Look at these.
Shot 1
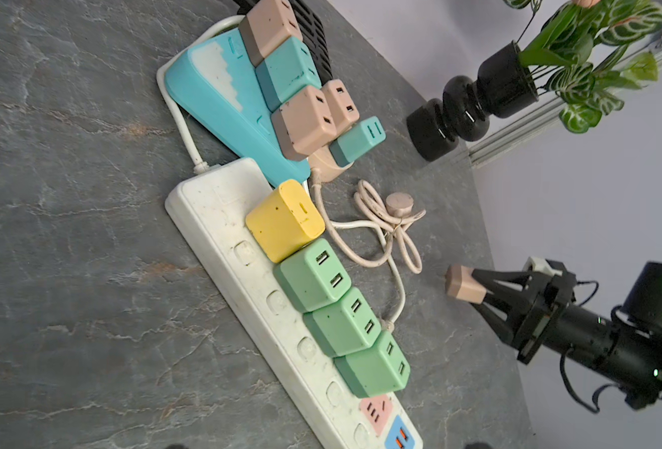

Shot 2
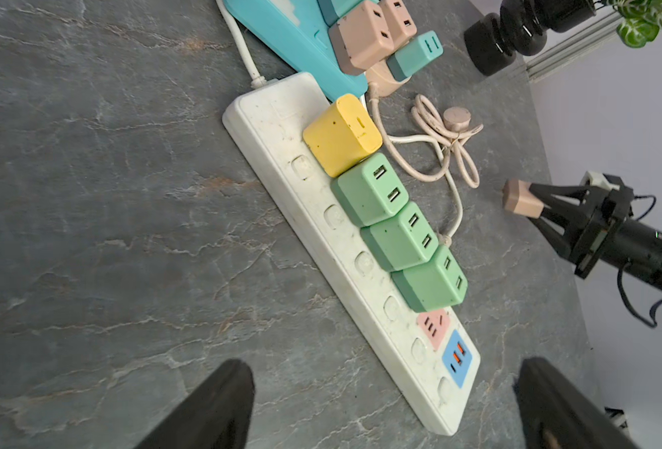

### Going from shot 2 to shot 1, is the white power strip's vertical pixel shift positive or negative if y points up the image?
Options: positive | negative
negative

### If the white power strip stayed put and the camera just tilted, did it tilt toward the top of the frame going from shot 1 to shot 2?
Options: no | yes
no

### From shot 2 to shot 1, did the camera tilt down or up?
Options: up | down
up

